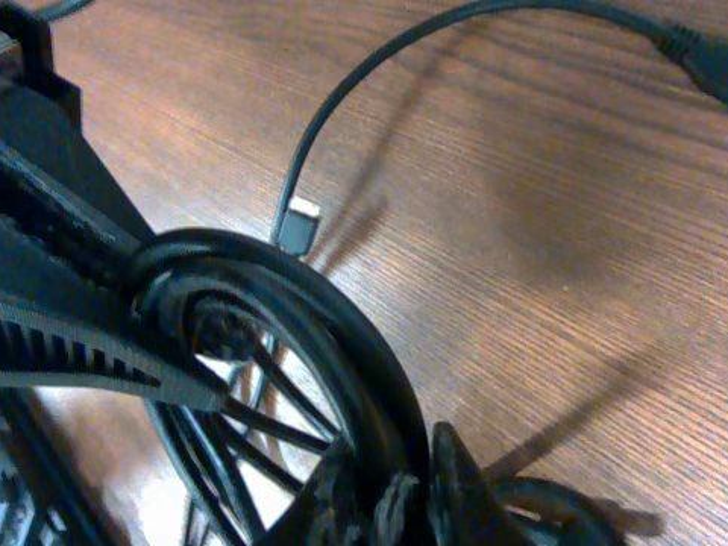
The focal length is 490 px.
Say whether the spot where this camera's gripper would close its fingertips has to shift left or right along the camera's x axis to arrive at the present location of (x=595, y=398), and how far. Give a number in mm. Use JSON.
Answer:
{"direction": "right", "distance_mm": 71}

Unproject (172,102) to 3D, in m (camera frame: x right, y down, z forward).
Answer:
(-0.126, -0.113, 0.335)

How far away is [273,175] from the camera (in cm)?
27.0

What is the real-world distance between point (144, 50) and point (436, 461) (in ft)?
1.243

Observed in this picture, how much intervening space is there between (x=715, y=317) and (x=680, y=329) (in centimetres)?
1.1

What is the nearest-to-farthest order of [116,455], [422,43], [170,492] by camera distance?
[422,43], [170,492], [116,455]

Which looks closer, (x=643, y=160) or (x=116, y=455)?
(x=643, y=160)

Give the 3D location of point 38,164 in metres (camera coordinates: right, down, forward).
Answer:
(-0.072, -0.024, 0.115)

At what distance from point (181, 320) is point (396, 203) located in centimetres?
12.1

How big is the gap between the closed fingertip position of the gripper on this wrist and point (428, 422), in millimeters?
111

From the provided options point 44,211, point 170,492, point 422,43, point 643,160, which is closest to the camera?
point 44,211

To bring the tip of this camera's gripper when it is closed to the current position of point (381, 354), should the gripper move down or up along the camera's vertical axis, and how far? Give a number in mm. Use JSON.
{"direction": "up", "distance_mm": 19}

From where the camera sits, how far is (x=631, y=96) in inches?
6.42

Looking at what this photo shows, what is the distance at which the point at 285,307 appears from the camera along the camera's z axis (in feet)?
0.315

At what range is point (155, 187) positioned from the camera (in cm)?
33.8

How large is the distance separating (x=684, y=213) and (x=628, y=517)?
0.333 ft

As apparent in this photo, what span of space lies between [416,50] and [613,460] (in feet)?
0.605

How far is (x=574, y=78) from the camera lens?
0.176 m

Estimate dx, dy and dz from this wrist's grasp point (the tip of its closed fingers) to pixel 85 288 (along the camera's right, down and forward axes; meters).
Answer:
(-0.070, -0.031, 0.020)

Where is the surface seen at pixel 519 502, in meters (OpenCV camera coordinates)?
(0.056, 0.083, 0.173)

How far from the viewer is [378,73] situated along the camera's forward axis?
232mm

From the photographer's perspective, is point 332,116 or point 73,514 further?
point 73,514

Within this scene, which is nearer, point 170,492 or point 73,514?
point 170,492

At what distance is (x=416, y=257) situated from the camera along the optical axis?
0.211 meters

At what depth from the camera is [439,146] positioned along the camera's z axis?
0.684 feet

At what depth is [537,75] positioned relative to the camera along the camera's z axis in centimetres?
18.4
